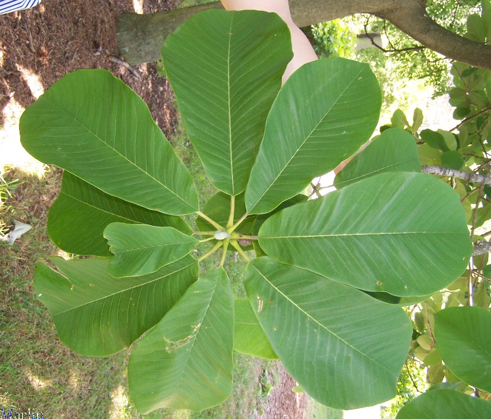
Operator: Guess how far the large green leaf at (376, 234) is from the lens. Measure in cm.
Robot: Roughly 79 centimetres
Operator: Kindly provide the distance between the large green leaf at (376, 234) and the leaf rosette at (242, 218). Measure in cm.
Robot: Roughly 19 centimetres
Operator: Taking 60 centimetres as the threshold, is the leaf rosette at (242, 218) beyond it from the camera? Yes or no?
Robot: Yes
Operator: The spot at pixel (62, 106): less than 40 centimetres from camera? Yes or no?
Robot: No
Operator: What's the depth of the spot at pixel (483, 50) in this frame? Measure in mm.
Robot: Roughly 1231 millimetres
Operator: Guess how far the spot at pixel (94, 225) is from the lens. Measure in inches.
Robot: Roughly 35 inches
